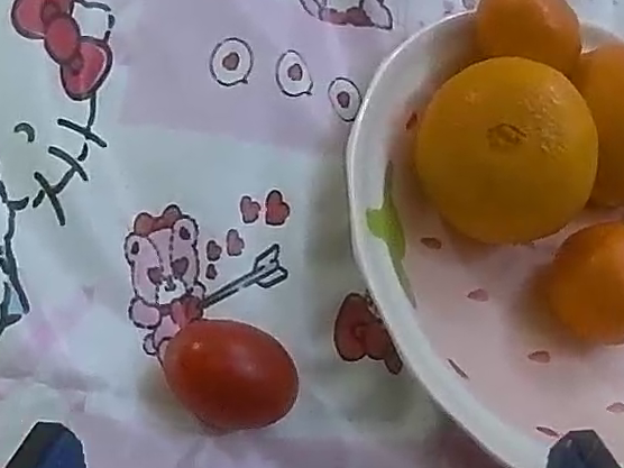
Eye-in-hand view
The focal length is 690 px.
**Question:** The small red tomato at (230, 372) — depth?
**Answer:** Close to 7.3 inches.

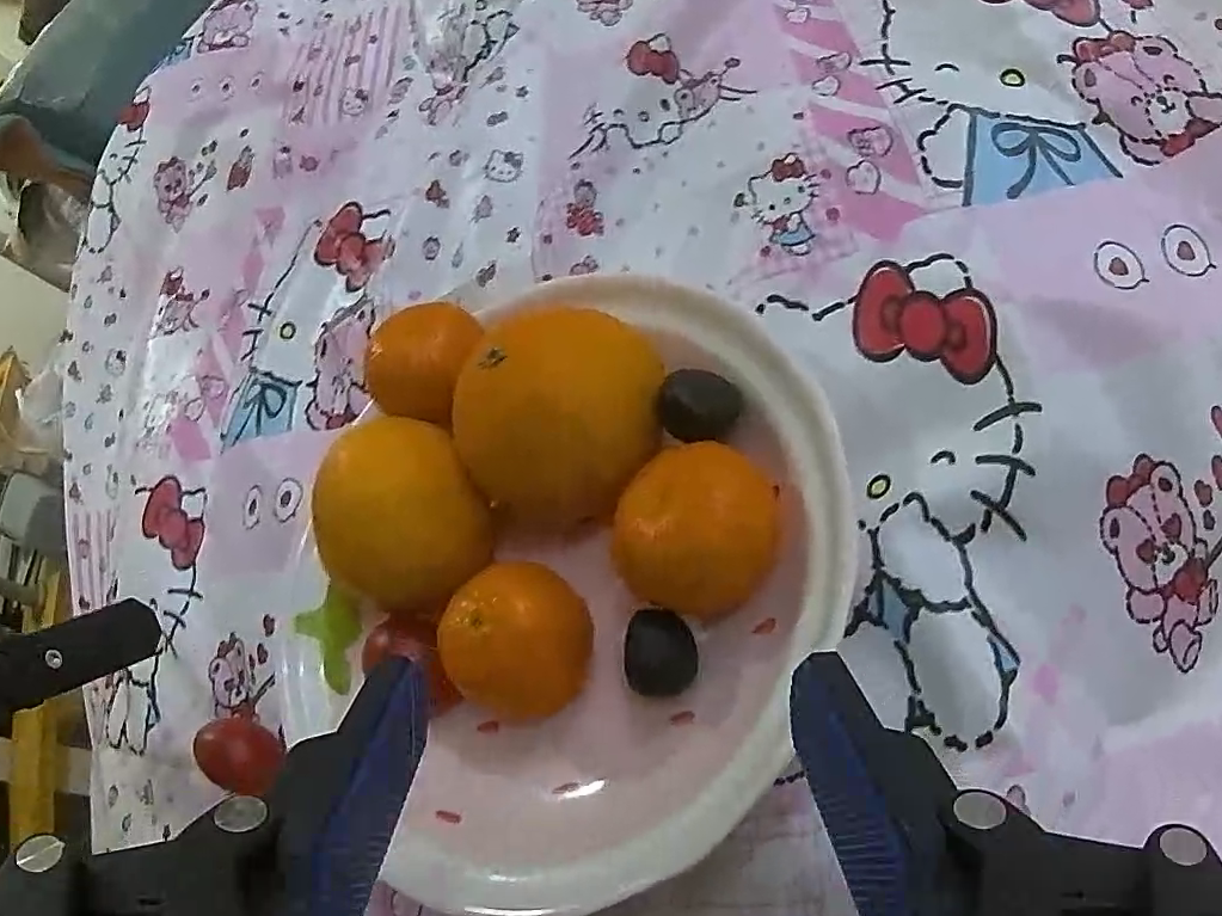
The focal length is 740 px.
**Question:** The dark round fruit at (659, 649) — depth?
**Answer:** Close to 7.3 inches.

